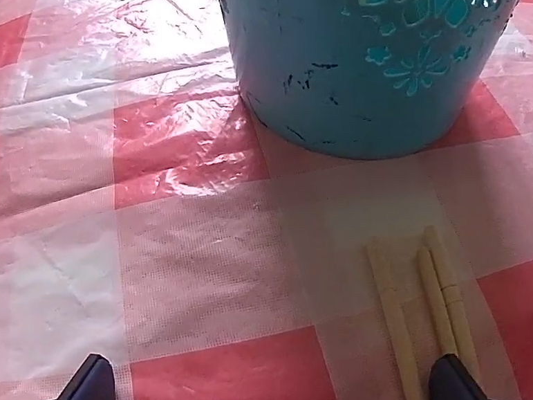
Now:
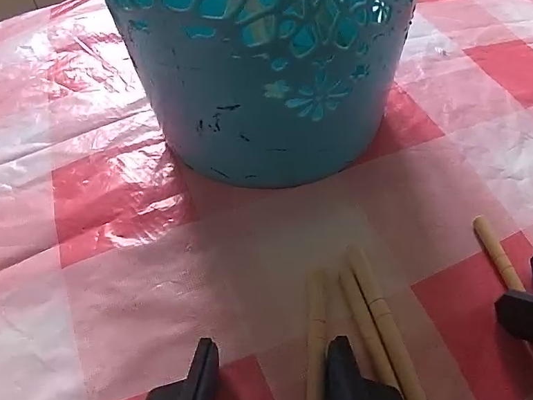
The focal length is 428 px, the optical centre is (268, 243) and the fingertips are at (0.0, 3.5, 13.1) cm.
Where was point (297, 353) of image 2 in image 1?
[358, 329]
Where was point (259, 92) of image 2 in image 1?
[360, 55]
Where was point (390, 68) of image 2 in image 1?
[485, 57]
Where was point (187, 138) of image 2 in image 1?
[270, 93]
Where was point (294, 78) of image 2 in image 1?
[399, 47]
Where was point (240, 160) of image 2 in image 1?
[322, 123]
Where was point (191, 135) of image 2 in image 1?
[275, 90]
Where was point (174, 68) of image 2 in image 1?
[275, 16]
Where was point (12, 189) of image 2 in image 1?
[68, 122]
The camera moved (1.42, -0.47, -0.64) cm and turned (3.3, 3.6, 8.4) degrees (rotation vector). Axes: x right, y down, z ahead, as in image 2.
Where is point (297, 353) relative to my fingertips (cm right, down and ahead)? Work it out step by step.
In image 1: (358, 329)
Lens distortion: small
Without the rotation = (358, 329) rotated by (-3.3, -3.6, -8.4) degrees = (345, 341)
Disparity in x = 345 - 297 = 48 px
Pixels from centre = 345 - 268 = 77 px
Depth = (focal length * move right - pixels from centre * move ahead) / disparity = (428 * 1.42 - 77 * (-0.64)) / 48 = (607.76 - (-49.28)) / 48 = 657.04 / 48 = 13.7 cm
Right of the camera = (x - centre x) * depth / focal length = (297 - 268) * 13.7 / 428 = 0.9 cm
Down from the camera = (y - centre y) * depth / focal length = (353 - 243) * 13.7 / 428 = 3.5 cm
From the fingertips = (right, down, depth) - fingertips = (0.9, 3.5, 13.7) - (0.0, 3.5, 13.1) = (0.9, 0.0, 0.6) cm
Between the fingers? maybe
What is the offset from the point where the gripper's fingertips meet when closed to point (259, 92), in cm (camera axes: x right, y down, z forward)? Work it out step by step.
In image 1: (360, 55)
Lens distortion: too large to triangulate
Depth by eye: about 12.3 cm
Right of the camera: about -0.3 cm
Down from the camera: about -4.5 cm
From the fingertips = (right, down, depth) - fingertips = (-0.3, -4.5, 12.3) - (0.0, 3.5, 13.1) = (-0.3, -8.0, -0.8) cm
Between the fingers? no
